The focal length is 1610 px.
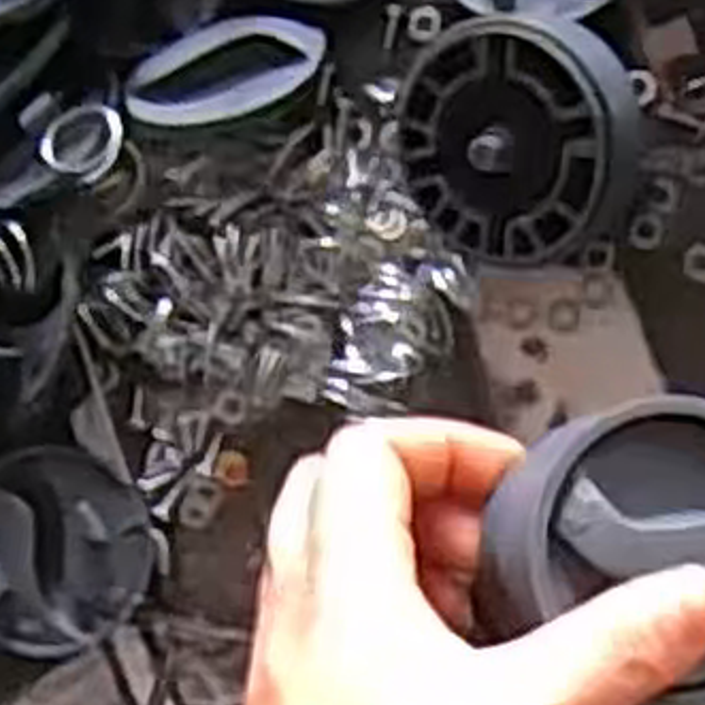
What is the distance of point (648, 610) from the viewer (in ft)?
1.06

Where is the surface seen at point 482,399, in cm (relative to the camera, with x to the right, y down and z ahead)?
(3.7, 1.3, 45.3)

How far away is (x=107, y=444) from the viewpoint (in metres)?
0.47

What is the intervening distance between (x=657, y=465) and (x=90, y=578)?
0.19 metres

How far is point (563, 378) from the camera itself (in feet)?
1.48

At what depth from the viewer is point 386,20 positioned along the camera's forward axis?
1.527ft

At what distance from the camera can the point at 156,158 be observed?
1.520 ft

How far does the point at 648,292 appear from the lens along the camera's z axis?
0.45 m

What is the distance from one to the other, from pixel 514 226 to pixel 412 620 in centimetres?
13.7

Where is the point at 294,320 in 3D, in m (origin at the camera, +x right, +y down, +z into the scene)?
(-0.016, -0.009, 0.461)

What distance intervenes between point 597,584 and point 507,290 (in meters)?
0.14

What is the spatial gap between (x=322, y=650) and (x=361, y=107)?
19.1 cm

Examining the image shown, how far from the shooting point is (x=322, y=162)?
46.3 cm

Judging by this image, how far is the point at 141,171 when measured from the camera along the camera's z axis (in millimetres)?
463

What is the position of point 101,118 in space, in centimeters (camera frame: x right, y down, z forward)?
(-6.9, -6.5, 45.2)

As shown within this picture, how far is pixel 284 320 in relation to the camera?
461 millimetres

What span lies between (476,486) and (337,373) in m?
0.08
